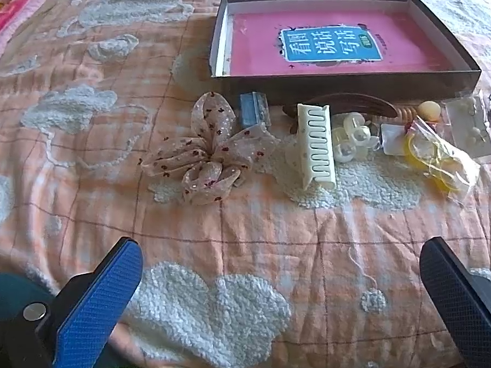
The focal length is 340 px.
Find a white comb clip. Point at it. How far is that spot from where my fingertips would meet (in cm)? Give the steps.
Where the fingertips would meet: at (277, 237), depth ~ 13.1 cm
White comb clip: at (314, 123), depth ~ 28.3 cm
Ahead = object depth - fingertip depth = 28.3 - 13.1 = 15.2 cm
Right of the fingertips ~ 3.0 cm
Down from the fingertips ~ -5.7 cm
Straight-line distance = sqrt(ahead**2 + right**2 + down**2) = sqrt(15.2**2 + 3.0**2 + (-5.7)**2) = 16.5 cm
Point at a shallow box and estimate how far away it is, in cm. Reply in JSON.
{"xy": [284, 44], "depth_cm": 41.9}
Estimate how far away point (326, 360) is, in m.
0.226
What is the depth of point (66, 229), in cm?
25.3
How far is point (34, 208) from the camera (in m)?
0.257
